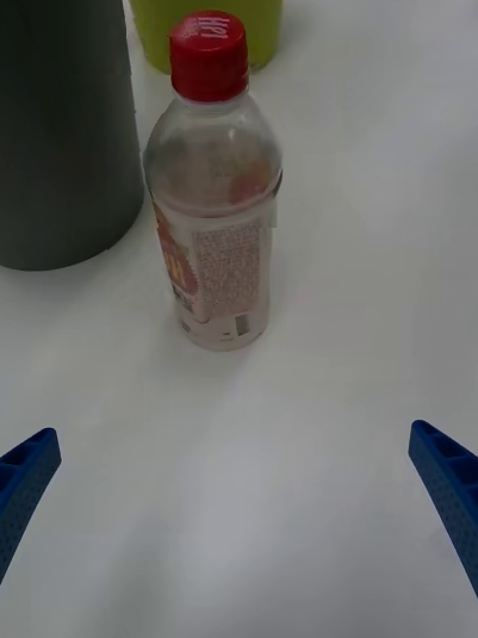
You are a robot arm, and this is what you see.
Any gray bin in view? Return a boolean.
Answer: true
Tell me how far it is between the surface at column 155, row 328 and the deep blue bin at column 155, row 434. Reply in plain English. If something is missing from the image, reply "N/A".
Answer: N/A
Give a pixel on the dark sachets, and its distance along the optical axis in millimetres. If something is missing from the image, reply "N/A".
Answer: N/A
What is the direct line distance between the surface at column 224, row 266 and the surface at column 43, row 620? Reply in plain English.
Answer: 218 mm
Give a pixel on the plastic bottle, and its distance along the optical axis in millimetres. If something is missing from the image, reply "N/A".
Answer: column 213, row 187, 207 mm
